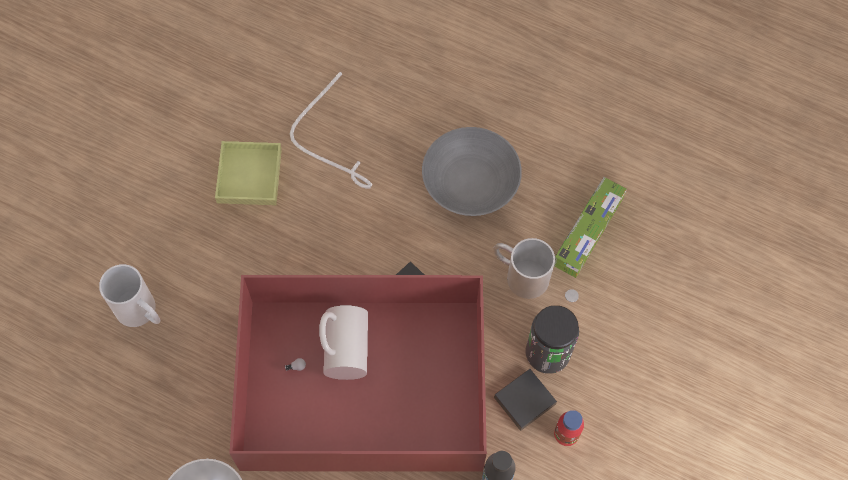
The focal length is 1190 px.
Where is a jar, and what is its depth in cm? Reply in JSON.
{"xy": [552, 339], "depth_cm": 191.4}
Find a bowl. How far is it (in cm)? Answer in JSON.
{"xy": [471, 171], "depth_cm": 218.7}
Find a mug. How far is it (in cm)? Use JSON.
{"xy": [122, 290], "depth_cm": 207.1}
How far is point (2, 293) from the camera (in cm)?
208.7
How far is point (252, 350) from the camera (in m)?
2.04
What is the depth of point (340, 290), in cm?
202.9
